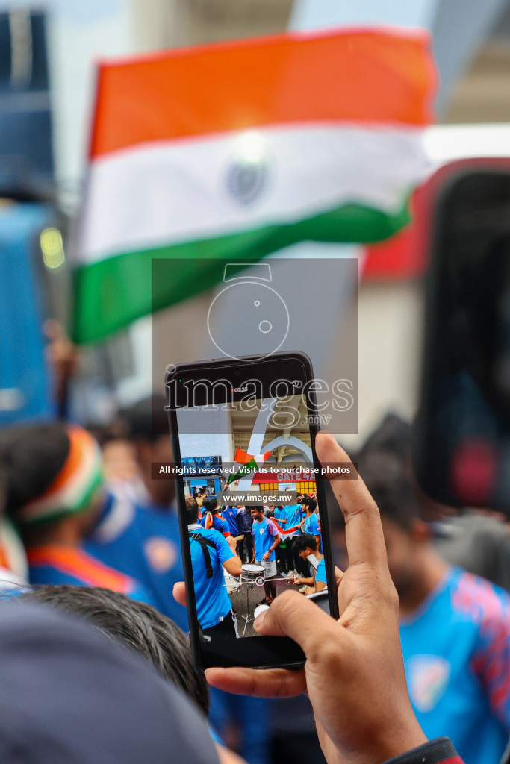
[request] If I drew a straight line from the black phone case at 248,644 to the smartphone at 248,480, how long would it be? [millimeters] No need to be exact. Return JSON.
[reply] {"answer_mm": 86}
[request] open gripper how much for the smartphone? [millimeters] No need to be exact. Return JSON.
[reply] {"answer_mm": 75}
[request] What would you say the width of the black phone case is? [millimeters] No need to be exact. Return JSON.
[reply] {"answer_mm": 78}
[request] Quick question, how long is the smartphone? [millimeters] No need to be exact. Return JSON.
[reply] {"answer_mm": 161}
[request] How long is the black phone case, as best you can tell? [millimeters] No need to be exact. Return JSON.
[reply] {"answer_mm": 161}
